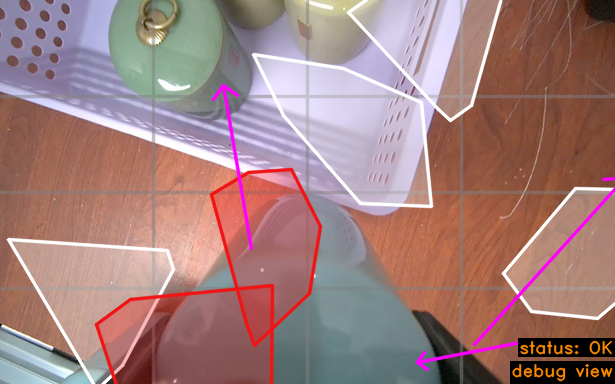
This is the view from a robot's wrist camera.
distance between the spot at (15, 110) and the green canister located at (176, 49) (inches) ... 9
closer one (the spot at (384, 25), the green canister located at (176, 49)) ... green canister located at (176, 49)
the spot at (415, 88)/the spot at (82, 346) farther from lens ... spot at (82, 346)
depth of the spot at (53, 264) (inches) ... 11
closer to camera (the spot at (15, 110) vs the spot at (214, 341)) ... spot at (214, 341)
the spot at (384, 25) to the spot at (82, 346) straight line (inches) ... 17
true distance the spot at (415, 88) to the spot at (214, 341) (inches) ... 7
